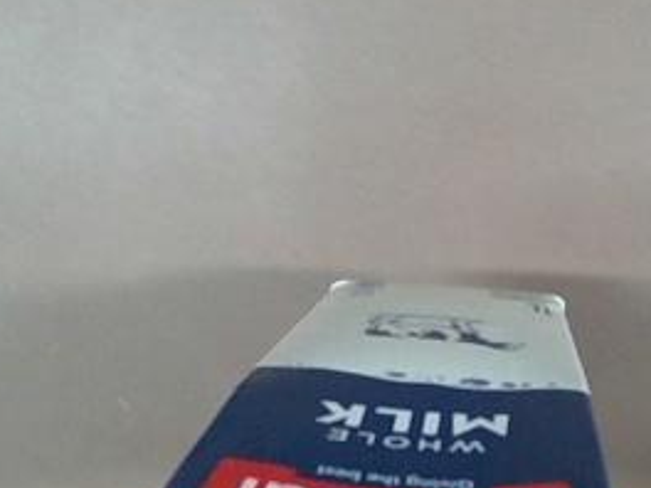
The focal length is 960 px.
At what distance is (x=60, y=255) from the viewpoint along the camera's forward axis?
432 mm

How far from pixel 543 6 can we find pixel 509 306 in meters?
0.159

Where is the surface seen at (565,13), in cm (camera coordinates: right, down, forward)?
(9.9, -9.4, 39.1)

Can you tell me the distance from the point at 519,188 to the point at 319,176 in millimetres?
85

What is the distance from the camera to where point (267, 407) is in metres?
0.181

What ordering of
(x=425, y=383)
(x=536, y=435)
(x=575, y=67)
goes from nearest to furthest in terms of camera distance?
(x=536, y=435)
(x=425, y=383)
(x=575, y=67)

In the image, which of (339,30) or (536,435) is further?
(339,30)

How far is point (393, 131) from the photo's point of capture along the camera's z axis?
40.6 centimetres

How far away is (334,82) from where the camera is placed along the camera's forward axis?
1.336 ft

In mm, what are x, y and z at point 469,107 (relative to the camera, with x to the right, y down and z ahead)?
(61, -56, 400)

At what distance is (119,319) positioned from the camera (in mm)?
432

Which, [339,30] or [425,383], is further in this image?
[339,30]

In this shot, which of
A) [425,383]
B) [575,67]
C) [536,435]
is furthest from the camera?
[575,67]

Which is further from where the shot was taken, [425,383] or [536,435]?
[425,383]

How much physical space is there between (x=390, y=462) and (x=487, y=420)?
1.16 inches

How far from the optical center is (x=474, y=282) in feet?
1.338

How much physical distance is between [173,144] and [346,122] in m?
0.074

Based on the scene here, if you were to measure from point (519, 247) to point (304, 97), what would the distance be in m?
0.110

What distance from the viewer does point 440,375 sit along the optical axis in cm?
20.8

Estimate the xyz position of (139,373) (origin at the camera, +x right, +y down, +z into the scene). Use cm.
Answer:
(-8.1, 5.8, 43.4)

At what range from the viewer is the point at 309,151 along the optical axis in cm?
41.2

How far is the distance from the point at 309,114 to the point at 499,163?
0.082 metres

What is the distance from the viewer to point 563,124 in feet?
1.298
